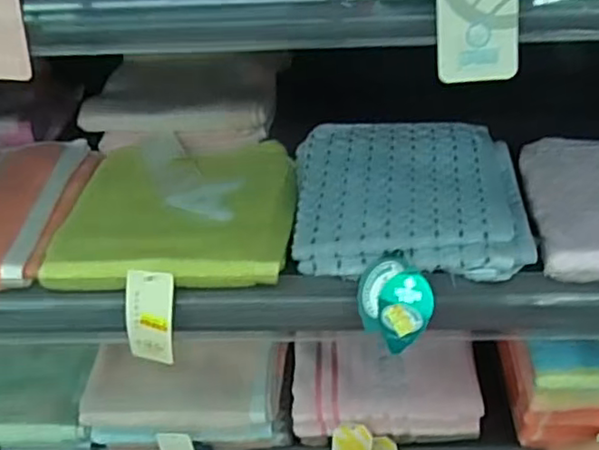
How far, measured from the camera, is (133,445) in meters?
0.662

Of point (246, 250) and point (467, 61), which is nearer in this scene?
point (467, 61)

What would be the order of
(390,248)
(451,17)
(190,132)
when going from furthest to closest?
(190,132) > (390,248) > (451,17)

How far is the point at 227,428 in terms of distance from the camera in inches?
24.36

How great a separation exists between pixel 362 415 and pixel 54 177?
1.192 feet

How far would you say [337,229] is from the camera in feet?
1.632

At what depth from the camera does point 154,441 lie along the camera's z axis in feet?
2.164

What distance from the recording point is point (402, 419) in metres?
0.592

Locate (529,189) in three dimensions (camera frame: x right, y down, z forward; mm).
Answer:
(197, -30, 516)

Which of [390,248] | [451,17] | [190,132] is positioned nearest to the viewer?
[451,17]

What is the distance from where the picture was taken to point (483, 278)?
45.9cm

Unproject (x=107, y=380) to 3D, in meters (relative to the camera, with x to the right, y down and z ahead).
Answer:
(-0.190, 0.158, 0.661)

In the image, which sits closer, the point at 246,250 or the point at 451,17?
the point at 451,17

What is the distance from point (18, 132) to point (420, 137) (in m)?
0.399

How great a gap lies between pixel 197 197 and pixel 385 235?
17.2 centimetres

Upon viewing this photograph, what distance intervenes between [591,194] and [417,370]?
0.776ft

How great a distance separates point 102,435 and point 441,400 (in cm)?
34.8

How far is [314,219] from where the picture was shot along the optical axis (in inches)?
20.35

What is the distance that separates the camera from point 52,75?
736 mm

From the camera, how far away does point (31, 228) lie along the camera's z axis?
55.4cm

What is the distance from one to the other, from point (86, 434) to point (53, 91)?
373mm

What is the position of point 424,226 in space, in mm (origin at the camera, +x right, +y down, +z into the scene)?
(99, 1, 482)
